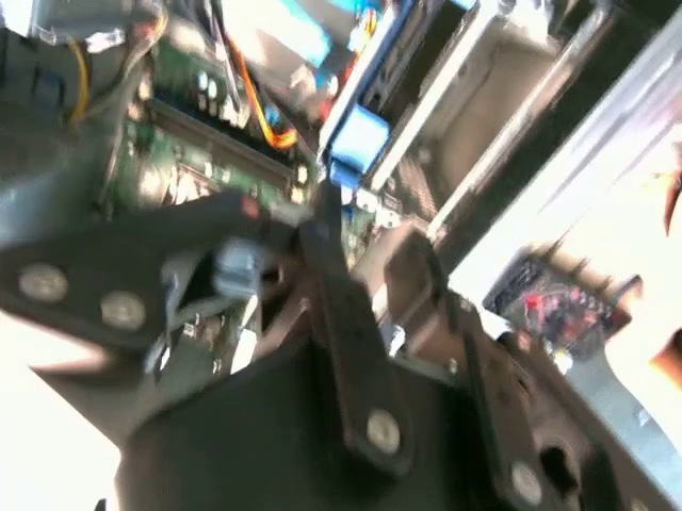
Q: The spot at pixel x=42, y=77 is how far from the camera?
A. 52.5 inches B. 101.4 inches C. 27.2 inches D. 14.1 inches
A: D.
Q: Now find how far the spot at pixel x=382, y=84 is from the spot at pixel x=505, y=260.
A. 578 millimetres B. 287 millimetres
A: B.
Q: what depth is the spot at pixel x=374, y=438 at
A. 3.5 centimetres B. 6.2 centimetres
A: B.
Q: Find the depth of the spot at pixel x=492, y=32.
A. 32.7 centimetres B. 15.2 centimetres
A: A.
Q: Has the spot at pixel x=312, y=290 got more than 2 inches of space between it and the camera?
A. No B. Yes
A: B.
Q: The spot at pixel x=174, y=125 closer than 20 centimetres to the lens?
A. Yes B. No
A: B.
